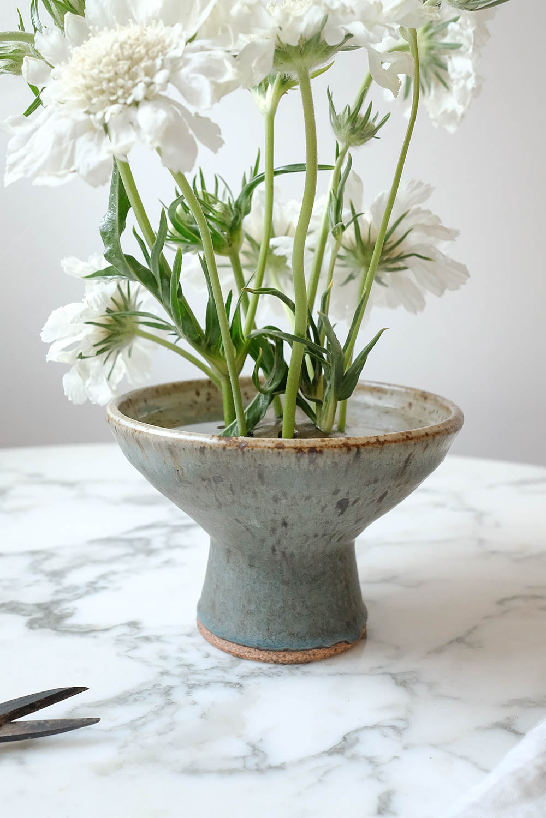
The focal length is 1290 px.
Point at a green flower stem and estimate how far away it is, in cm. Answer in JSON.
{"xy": [300, 257], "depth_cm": 53.2}
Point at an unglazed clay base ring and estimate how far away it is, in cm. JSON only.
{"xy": [276, 654], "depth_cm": 57.1}
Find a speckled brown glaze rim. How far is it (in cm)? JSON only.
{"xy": [295, 441], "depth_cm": 51.0}
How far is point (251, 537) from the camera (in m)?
0.548
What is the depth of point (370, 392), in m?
0.646
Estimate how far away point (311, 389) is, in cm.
58.4
